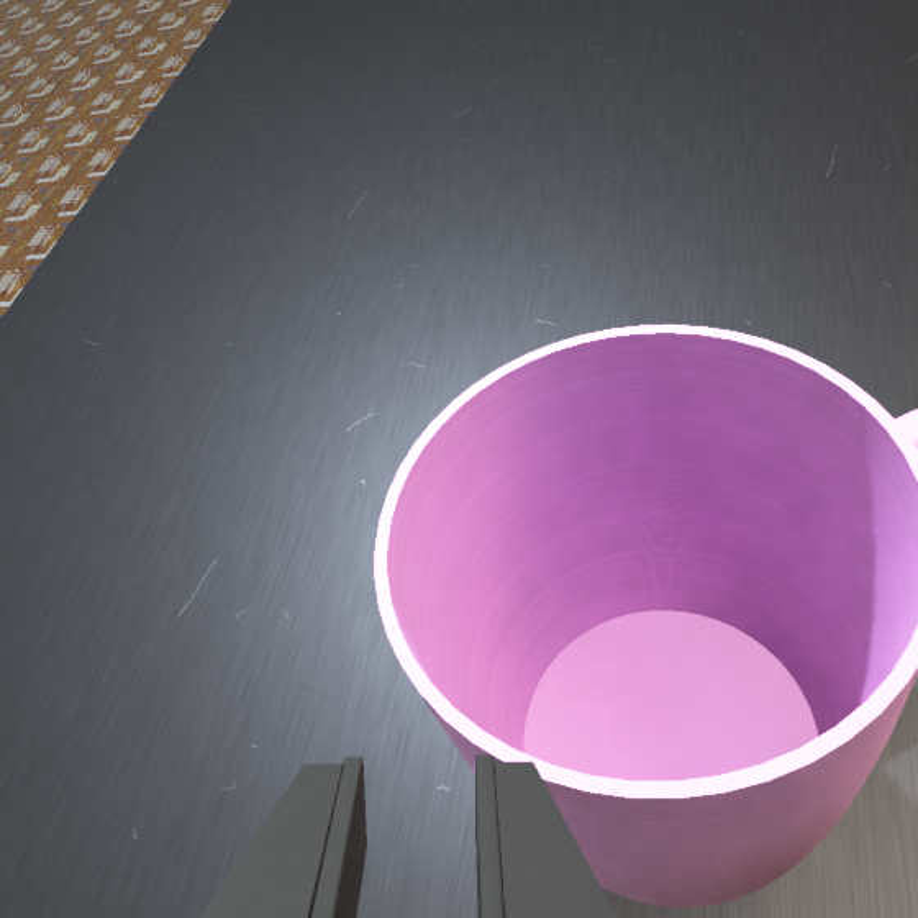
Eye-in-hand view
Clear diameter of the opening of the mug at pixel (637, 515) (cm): 7.5
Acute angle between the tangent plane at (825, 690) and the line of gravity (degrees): 9
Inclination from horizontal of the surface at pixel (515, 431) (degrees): 90
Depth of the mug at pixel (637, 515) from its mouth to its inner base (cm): 8.7
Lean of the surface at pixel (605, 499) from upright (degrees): 3
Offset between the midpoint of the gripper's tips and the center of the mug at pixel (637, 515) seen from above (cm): 5.0
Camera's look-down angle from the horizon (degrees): 49
